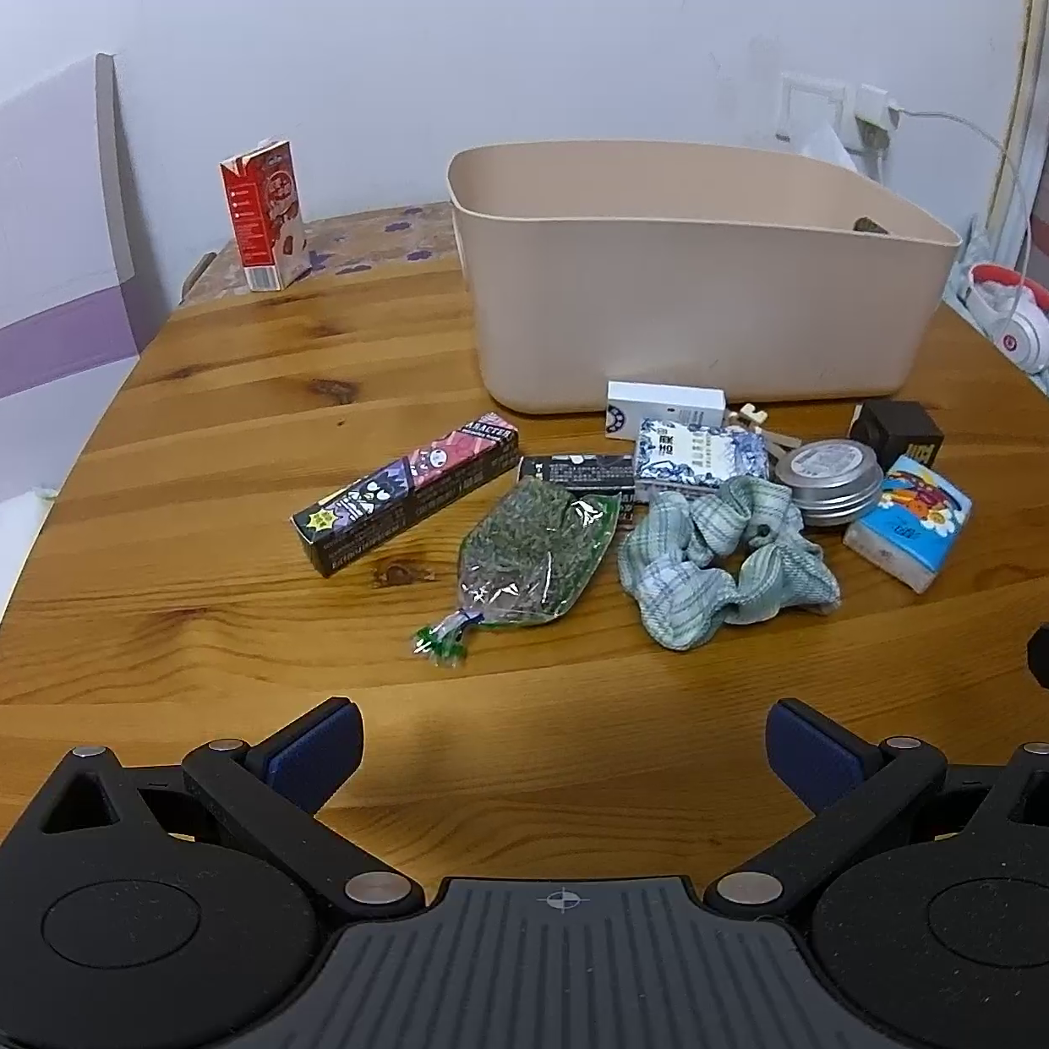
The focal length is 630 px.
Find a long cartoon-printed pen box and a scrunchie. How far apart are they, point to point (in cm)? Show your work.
Long cartoon-printed pen box: pixel (352, 521), depth ≈ 25.4 cm
Scrunchie: pixel (685, 600), depth ≈ 23.2 cm
Difference across the image ≈ 13.8 cm
Depth difference = 25.4 - 23.2 = 2.2 cm
Distance = √(difference across the image² + depth difference²) = √(13.8² + 2.2²) = 14.0 cm
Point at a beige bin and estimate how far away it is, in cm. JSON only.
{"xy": [630, 261], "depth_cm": 25.9}
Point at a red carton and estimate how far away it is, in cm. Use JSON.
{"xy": [259, 181], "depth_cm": 40.1}
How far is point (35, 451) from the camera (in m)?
0.630
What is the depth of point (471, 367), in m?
0.378
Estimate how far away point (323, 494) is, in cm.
29.9
